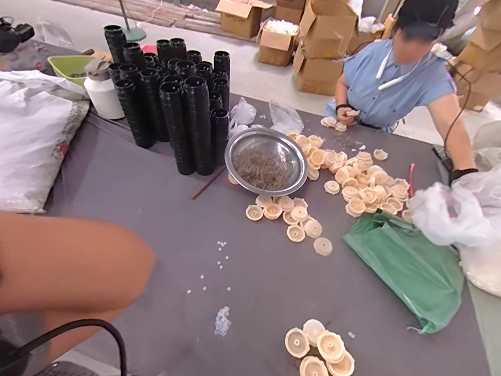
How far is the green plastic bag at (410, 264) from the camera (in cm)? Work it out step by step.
Edges: (362, 214), (451, 320)
Physical span ≈ 43.6 cm
Span in pixels = √((451 - 362)² + (320 - 214)²) = 138 px
Focal length ≈ 230 px
Depth = focal length × physical span / span in pixels = 230 × 43.6 / 138 = 72.7 cm
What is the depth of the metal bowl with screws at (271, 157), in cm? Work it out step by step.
Edges: (224, 160), (307, 160)
Physical span ≈ 31.6 cm
Span in pixels = 307 - 224 = 83 px
Depth = focal length × physical span / span in pixels = 230 × 31.6 / 83 = 87.6 cm
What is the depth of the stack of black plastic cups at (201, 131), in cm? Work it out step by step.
Edges: (195, 76), (206, 175)
Physical span ≈ 33.7 cm
Span in pixels = √((206 - 195)² + (175 - 76)²) = 100 px
Depth = focal length × physical span / span in pixels = 230 × 33.7 / 100 = 77.5 cm
